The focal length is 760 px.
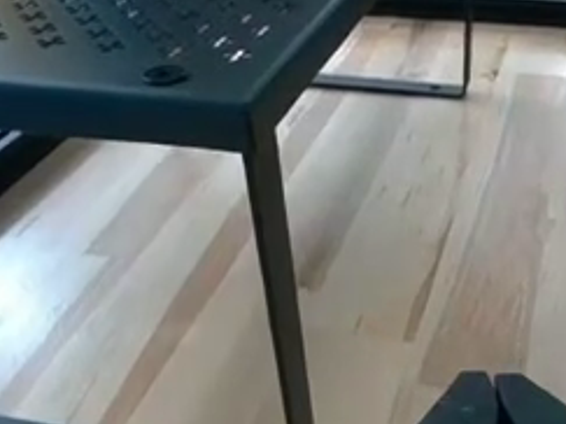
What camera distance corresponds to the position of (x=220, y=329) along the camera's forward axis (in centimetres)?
31.8

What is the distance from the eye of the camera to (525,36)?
55.5cm

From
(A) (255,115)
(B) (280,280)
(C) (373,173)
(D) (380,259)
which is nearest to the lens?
(A) (255,115)

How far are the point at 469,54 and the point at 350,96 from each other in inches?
3.56

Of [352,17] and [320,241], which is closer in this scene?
[352,17]

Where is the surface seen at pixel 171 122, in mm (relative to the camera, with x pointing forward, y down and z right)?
(174, -19, -23)

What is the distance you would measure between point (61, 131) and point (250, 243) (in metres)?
0.19

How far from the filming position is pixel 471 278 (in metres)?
0.33

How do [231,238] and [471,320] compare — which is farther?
[231,238]

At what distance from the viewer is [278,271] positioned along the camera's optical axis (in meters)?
0.19

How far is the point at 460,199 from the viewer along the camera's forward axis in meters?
0.38

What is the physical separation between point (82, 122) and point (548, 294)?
210 mm

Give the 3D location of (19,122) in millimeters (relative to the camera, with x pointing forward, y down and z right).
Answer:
(189, -20, -58)

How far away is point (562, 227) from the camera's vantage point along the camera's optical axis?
0.35m

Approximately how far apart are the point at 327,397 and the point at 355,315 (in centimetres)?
4.7

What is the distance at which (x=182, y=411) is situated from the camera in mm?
281

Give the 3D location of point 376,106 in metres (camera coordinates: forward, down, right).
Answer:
(0.478, -0.066, 0.059)

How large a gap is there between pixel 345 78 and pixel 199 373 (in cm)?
27.6

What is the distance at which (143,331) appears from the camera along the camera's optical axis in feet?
1.06

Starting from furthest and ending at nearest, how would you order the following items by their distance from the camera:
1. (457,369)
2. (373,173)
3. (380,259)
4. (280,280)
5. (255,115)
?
1. (373,173)
2. (380,259)
3. (457,369)
4. (280,280)
5. (255,115)

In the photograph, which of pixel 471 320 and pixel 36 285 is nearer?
pixel 471 320

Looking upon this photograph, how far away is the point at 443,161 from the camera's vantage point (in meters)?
0.41

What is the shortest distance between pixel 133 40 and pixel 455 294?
0.18 m
